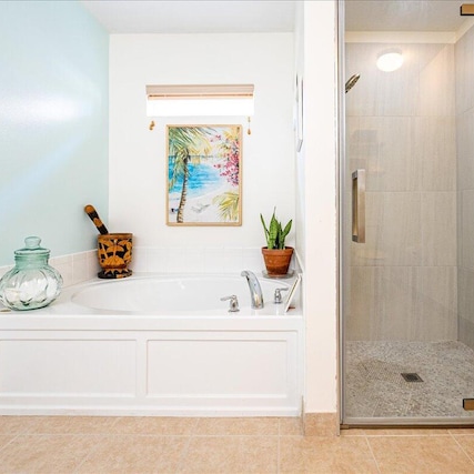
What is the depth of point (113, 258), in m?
2.98
